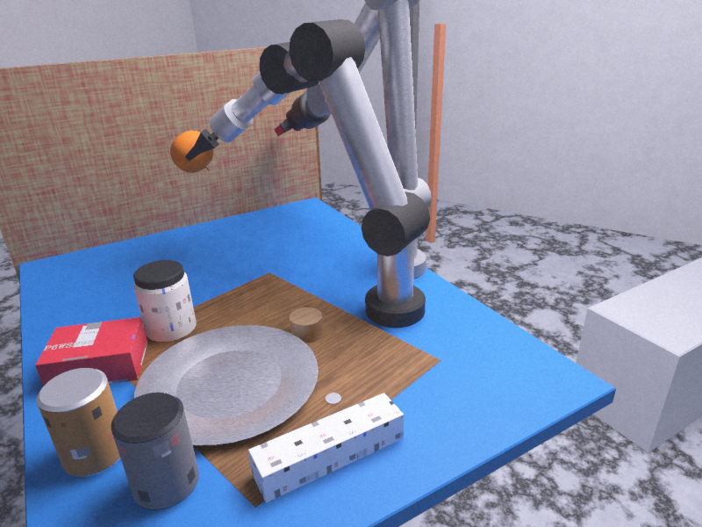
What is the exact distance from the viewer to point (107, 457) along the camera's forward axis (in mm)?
617

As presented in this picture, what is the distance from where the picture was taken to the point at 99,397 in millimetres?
589

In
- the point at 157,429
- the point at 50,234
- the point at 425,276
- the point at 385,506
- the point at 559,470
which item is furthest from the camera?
the point at 559,470

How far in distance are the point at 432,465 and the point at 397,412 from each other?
7.3 centimetres

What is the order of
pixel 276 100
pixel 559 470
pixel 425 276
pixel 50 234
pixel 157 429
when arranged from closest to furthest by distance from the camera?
pixel 157 429 < pixel 276 100 < pixel 425 276 < pixel 50 234 < pixel 559 470

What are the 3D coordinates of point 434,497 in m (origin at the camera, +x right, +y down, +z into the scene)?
(0.096, 0.268, 0.592)

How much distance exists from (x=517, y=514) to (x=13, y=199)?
145.9cm

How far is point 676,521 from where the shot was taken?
4.554 ft

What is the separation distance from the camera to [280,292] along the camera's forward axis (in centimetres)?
98.7

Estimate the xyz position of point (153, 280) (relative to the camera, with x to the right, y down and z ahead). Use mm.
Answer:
(-306, 26, 800)

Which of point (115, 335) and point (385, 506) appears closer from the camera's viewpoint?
point (385, 506)

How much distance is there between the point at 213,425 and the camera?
26.42 inches

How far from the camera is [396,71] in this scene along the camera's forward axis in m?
0.870

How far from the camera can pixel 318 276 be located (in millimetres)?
1039

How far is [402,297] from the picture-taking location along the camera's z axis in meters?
0.867

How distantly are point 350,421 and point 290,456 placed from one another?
0.278 feet

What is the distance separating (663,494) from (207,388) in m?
1.389

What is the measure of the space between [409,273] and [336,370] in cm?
20.1

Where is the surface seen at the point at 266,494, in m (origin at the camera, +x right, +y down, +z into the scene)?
(-0.093, 0.254, 0.571)

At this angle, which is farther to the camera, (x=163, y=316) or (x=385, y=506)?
(x=163, y=316)

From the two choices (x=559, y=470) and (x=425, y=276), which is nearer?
(x=425, y=276)

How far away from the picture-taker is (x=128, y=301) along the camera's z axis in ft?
3.193

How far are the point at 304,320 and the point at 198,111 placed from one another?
0.633 meters
